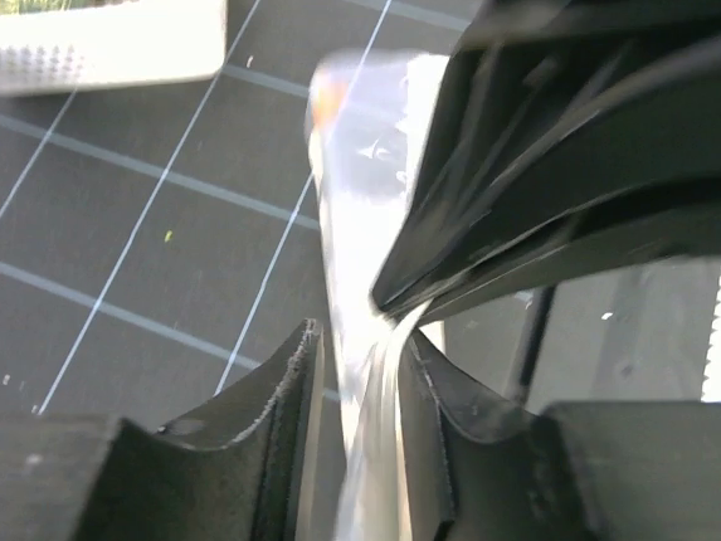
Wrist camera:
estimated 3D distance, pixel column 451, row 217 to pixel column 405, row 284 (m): 0.02
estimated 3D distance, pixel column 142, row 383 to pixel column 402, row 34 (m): 0.33
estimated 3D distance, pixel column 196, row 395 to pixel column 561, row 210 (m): 0.29
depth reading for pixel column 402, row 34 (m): 0.41
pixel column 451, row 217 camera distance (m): 0.13
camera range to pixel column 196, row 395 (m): 0.33
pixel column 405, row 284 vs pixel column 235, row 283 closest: pixel column 405, row 284
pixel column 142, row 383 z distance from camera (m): 0.33
